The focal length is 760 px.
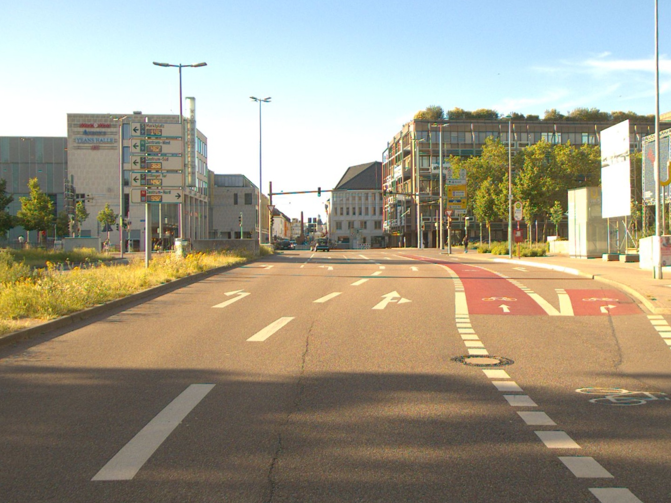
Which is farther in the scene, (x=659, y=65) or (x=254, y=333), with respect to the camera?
(x=659, y=65)

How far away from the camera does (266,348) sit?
33.1ft

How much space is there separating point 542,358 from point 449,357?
1172 millimetres

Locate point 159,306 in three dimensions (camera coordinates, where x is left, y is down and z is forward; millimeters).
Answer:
(3535, 1049, 15521)

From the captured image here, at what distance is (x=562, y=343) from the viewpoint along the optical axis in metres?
10.5

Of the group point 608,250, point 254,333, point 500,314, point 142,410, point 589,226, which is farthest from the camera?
point 589,226

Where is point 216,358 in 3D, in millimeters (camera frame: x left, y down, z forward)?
(1432, 1236, 9311)

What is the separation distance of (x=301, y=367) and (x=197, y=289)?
11.8m

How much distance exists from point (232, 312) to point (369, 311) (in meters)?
2.61

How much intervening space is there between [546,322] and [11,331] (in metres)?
8.33

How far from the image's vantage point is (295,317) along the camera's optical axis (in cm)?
1368

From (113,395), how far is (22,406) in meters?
0.76

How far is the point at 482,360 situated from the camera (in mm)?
9356

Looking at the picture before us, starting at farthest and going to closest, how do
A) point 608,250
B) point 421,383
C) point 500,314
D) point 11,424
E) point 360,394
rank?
point 608,250
point 500,314
point 421,383
point 360,394
point 11,424

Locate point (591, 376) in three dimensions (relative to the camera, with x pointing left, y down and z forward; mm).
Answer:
(-2817, 1320, 8186)

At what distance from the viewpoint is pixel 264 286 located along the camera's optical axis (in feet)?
68.8

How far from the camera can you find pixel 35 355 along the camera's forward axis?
9609 mm

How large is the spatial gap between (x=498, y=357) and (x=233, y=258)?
97.1 ft

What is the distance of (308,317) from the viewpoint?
13.6 m

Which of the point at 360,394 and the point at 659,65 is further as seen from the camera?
the point at 659,65

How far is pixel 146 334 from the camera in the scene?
37.6 ft

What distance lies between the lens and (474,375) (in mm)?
8338
